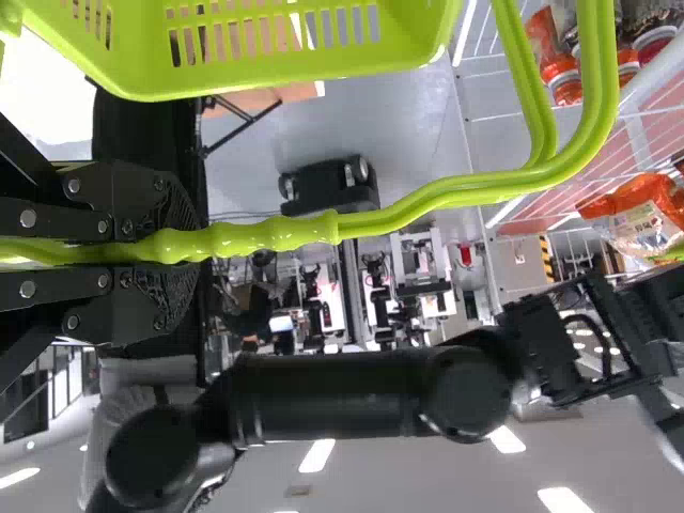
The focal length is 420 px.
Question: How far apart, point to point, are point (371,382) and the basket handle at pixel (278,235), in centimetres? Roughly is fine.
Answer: 25 cm.

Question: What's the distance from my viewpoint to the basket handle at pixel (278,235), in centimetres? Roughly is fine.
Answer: 15 cm.

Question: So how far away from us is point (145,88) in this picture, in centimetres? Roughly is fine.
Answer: 32 cm.

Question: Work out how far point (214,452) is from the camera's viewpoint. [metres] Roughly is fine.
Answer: 0.37 m.

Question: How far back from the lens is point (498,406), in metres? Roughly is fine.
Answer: 0.35 m.

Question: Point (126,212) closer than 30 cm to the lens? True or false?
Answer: True.

